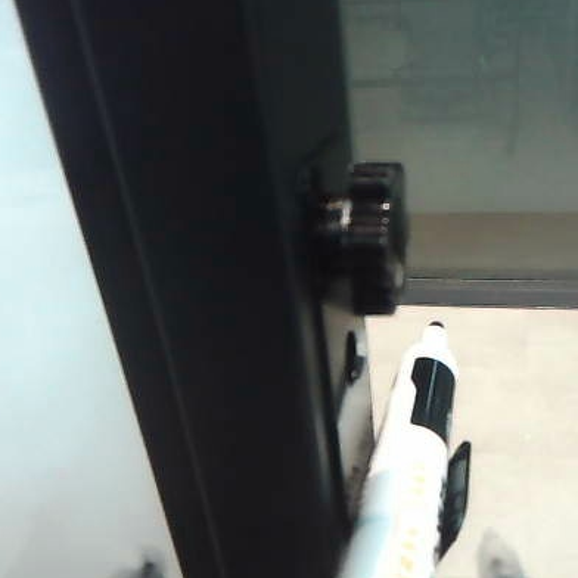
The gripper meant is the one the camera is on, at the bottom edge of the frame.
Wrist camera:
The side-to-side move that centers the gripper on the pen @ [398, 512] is 1.1 cm right.
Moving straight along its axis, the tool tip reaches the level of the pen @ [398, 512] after 1.1 cm.
